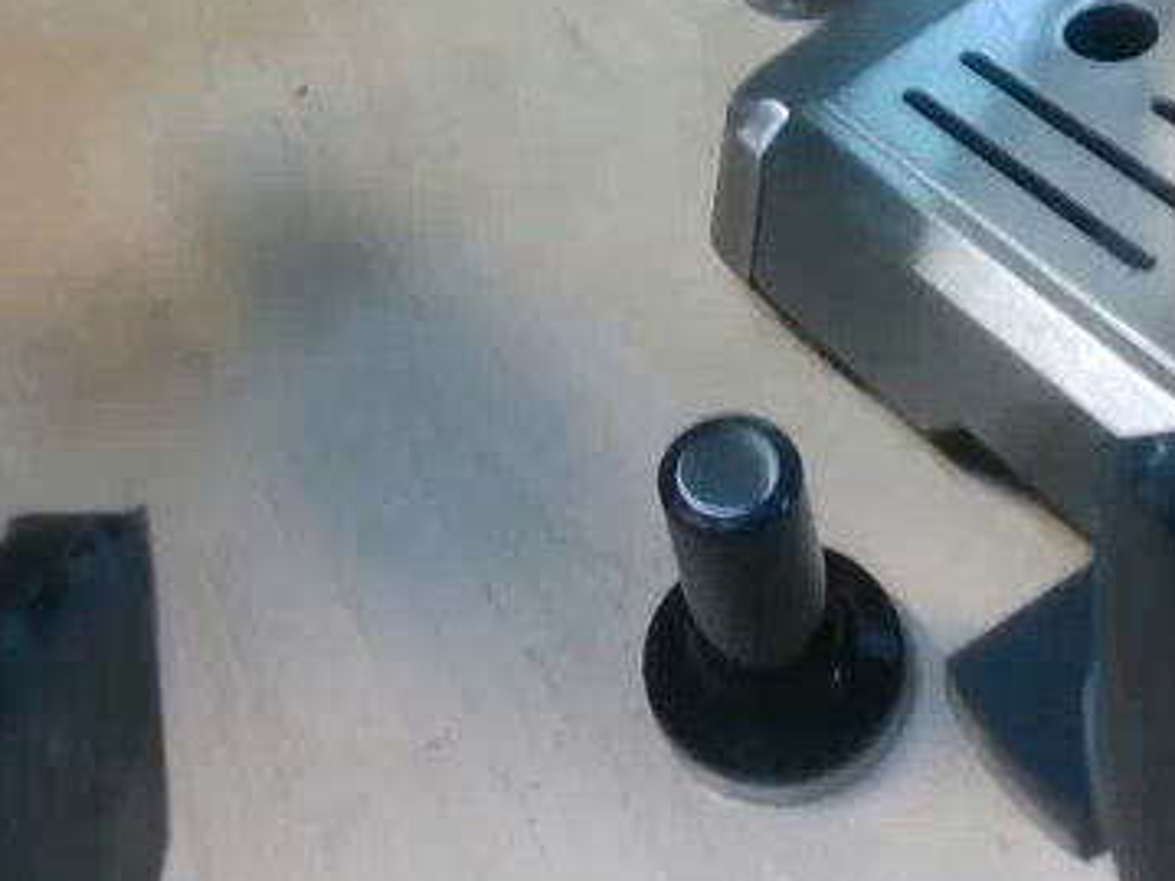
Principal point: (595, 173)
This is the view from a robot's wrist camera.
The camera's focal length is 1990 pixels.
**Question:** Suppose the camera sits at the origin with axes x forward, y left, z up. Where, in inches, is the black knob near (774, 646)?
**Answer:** (14.1, -1.3, -3.3)

